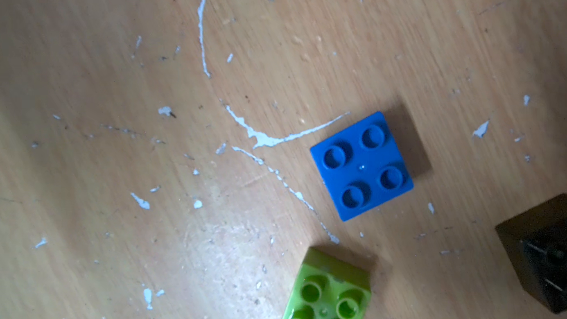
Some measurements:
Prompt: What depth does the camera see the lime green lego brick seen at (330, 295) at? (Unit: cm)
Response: 11.6 centimeters

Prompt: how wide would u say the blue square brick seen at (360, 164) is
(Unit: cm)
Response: 3.1 centimeters

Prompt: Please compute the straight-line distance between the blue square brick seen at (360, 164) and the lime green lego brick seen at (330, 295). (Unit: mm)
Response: 53 millimeters

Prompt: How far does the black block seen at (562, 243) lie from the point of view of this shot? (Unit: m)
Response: 0.103 meters

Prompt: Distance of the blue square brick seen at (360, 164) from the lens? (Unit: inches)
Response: 4.3 inches

